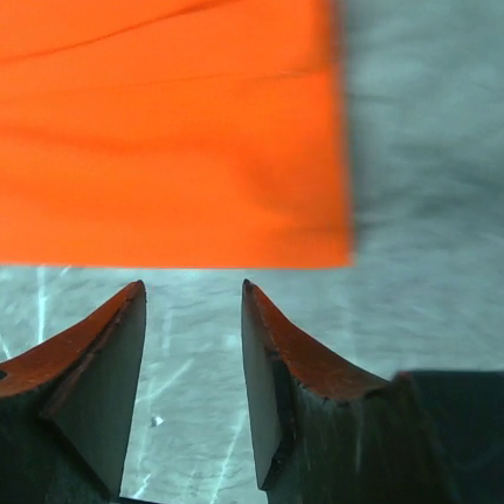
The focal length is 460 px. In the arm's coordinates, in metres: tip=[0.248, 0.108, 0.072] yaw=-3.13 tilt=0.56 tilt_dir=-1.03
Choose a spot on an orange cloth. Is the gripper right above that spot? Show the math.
Orange cloth: at (119, 111)
Spot straight below the gripper: (239, 227)
Error right in the picture ≈ -0.050 m
Error up in the picture ≈ 0.049 m
Picture right, in the arm's axes = (cos(yaw), sin(yaw)) = (cos(-3.13), sin(-3.13)) = (-1.000, -0.012)
Picture up, in the arm's axes = (-sin(yaw), cos(yaw)) = (0.012, -1.000)
Move = error right * picture right + error up * picture up = -0.050 * (-1.000, -0.012) + 0.049 * (0.012, -1.000) = (0.051, -0.048) m
Goal = tip + move = (0.248, 0.108) + (0.051, -0.048) = (0.299, 0.060) m
Distance to move = sqrt(0.051^2 + (-0.048)^2) = 0.070 m
Lined up (within 0.02 m)? 0.070 >= 0.02, so no
